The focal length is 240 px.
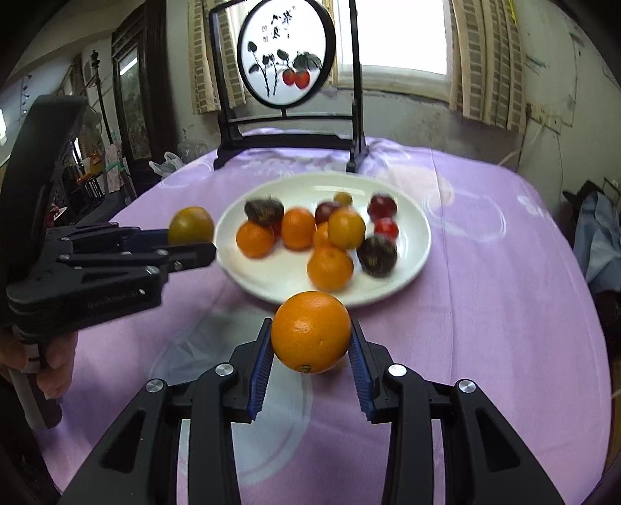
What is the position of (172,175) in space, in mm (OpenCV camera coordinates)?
(-367, -235, 520)

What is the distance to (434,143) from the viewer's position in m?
0.879

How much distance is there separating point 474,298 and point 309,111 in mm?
1124

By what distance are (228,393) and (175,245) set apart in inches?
4.08

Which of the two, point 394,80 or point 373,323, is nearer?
point 373,323

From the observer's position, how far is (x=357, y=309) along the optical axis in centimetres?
22.2

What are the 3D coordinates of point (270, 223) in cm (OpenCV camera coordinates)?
(-4.4, -4.4, 25.2)

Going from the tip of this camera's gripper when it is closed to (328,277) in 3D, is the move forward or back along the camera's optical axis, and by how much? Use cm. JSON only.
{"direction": "forward", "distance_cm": 8.2}

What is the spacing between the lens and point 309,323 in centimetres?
9.9

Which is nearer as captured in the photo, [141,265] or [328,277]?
[141,265]

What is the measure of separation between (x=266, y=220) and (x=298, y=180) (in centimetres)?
14.7

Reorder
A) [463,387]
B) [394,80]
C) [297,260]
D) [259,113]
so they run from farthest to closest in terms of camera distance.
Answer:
1. [259,113]
2. [394,80]
3. [297,260]
4. [463,387]

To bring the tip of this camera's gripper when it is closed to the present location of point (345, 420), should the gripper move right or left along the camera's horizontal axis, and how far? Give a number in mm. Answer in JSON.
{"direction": "right", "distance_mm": 24}

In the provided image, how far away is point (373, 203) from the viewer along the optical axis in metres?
0.290

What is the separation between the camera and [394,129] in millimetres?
915

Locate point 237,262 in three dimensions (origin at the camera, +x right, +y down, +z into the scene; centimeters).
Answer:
(-8.3, -0.3, 26.0)

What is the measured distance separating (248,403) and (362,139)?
0.524 meters

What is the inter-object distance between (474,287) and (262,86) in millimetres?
585

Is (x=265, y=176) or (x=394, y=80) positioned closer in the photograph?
(x=265, y=176)

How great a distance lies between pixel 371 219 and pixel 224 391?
278 mm

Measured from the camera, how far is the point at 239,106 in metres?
1.076

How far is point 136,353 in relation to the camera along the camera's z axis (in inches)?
7.52

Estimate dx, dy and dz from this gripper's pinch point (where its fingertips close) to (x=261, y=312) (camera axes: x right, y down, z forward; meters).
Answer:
(-0.049, 0.010, 0.096)

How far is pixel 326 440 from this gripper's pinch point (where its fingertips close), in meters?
0.091

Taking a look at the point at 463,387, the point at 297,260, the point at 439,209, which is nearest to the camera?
the point at 463,387

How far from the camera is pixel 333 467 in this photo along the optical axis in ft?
0.399

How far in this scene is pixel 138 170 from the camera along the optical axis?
54.11 inches
